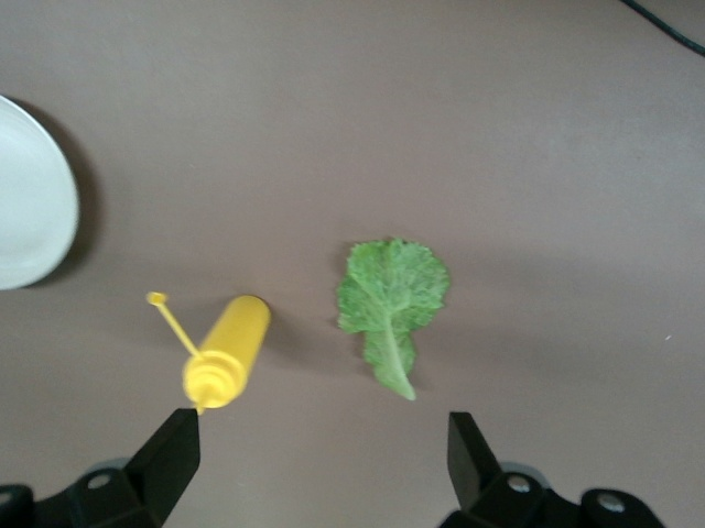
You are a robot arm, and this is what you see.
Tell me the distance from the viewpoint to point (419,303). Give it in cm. 44.5 cm
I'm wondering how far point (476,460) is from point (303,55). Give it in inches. 15.4 in
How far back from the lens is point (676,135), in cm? 42.0 cm
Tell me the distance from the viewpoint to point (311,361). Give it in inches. 19.2 in
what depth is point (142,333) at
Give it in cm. 48.1 cm
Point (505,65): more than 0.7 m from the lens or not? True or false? false
